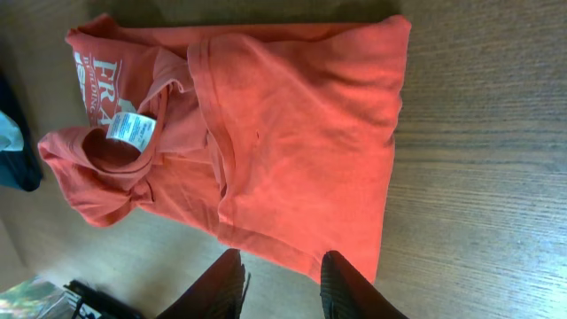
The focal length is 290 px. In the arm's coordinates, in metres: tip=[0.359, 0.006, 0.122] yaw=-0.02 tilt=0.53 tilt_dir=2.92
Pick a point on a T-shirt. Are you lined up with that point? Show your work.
T-shirt: pixel (260, 167)
Going straight down, the gripper lands at: (361, 171)
Gap right in the picture ≈ -0.081 m
Gap up in the picture ≈ -0.016 m
Picture right, in the arm's axes = (cos(yaw), sin(yaw)) = (cos(-0.02), sin(-0.02)) = (1.000, -0.020)
Picture up, in the arm's axes = (-sin(yaw), cos(yaw)) = (0.020, 1.000)
Move = gap right × picture right + gap up × picture up = -0.081 × (1.000, -0.020) + (-0.016) × (0.020, 1.000) = (-0.081, -0.014) m
Goal = tip + move = (0.359, 0.006) + (-0.081, -0.014) = (0.278, -0.008) m
Length of the move = √((-0.081)² + (-0.014)²) = 0.082 m
Lined up (within 0.02 m)? 0.082 ≥ 0.02, so no
